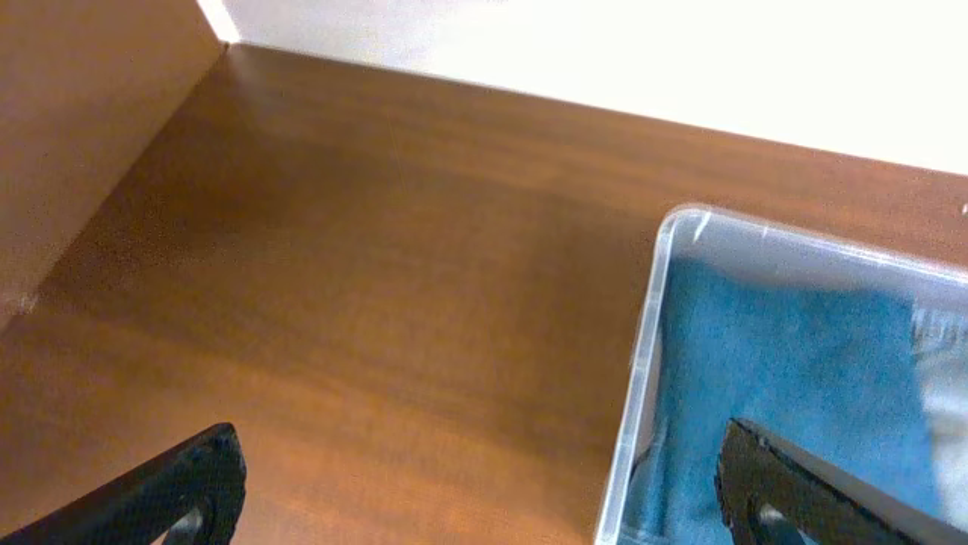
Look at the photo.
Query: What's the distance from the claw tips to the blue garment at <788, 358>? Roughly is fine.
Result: About 0.32 meters straight-line.
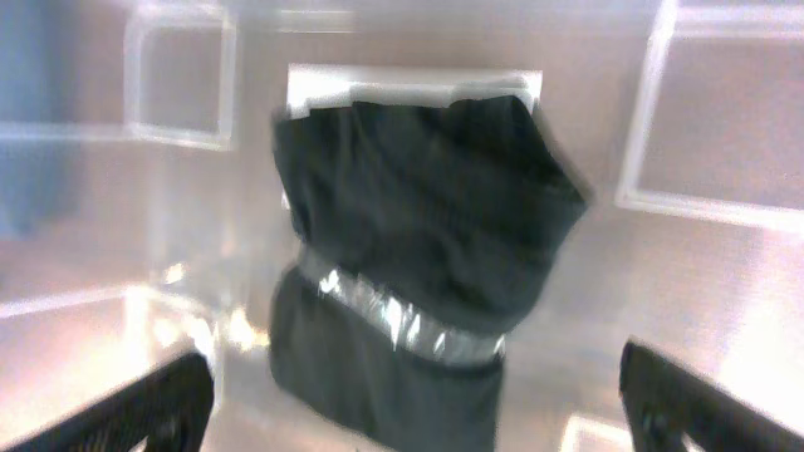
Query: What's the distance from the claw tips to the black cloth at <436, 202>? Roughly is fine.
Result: About 0.08 meters straight-line.
